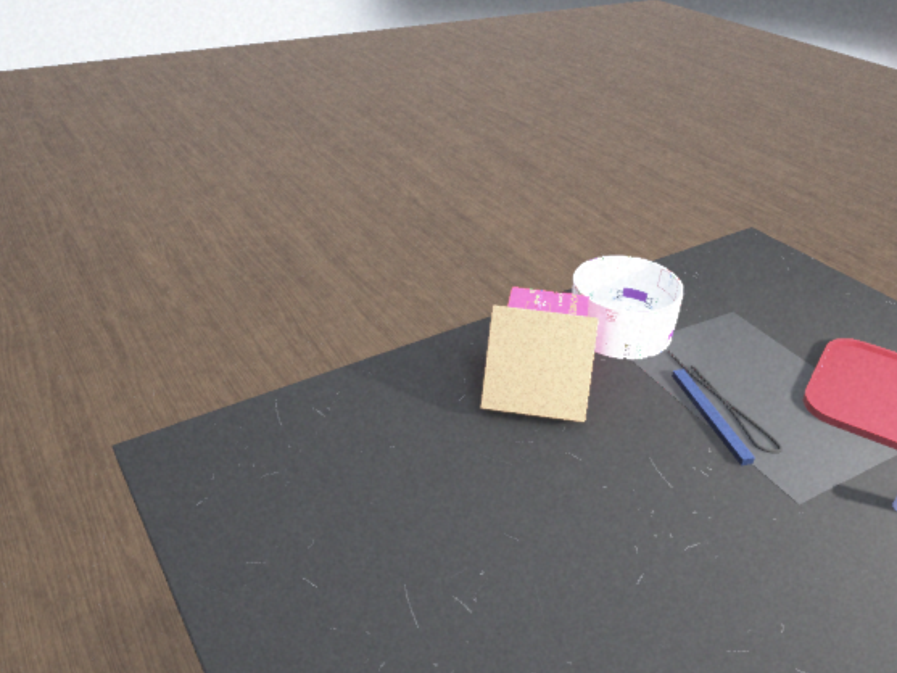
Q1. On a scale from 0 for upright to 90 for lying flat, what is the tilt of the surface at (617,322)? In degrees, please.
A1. 1

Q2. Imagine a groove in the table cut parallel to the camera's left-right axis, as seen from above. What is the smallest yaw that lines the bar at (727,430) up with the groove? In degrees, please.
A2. 76

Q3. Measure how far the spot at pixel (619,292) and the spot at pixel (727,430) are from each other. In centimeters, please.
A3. 31

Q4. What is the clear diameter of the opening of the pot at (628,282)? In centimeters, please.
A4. 15

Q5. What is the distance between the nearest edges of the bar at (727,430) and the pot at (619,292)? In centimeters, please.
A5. 5

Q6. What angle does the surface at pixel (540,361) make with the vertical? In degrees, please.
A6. 32

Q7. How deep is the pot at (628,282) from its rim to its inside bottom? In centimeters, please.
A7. 7

